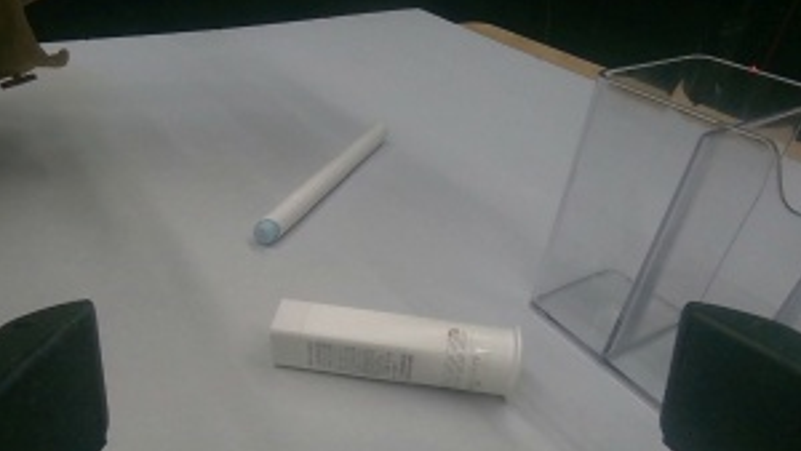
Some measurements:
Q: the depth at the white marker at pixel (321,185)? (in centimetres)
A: 31.7
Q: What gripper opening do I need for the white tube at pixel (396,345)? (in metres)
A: 0.023
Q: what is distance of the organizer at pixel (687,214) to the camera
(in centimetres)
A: 18.0
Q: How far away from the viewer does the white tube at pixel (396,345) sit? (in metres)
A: 0.204
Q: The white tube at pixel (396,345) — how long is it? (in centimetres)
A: 8.7
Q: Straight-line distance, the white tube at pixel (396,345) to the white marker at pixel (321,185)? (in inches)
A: 5.4
